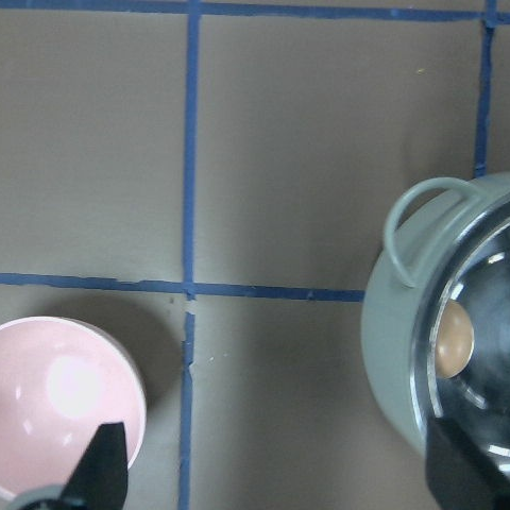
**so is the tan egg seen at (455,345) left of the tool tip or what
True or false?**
False

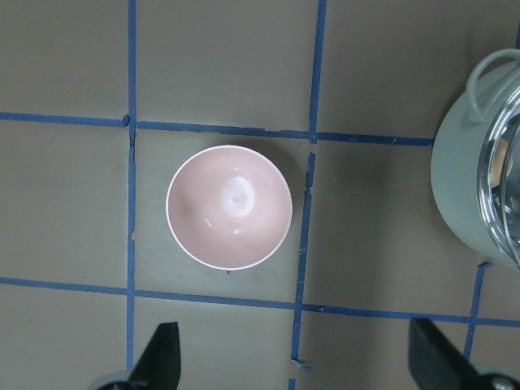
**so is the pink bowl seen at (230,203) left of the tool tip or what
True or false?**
True

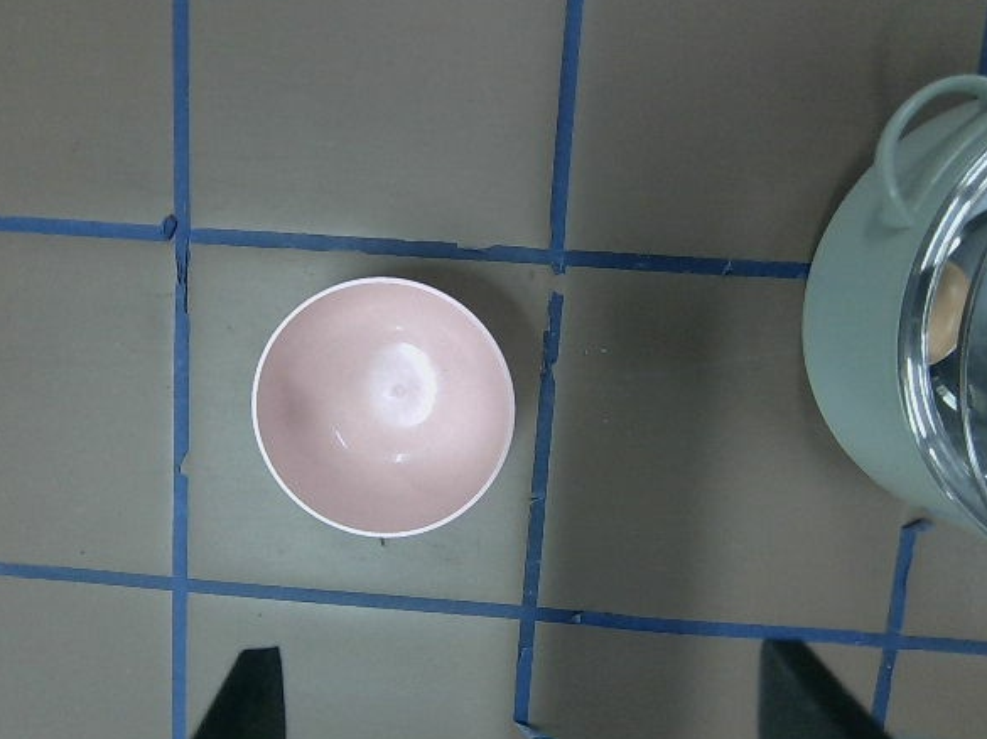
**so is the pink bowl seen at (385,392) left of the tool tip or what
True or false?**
True

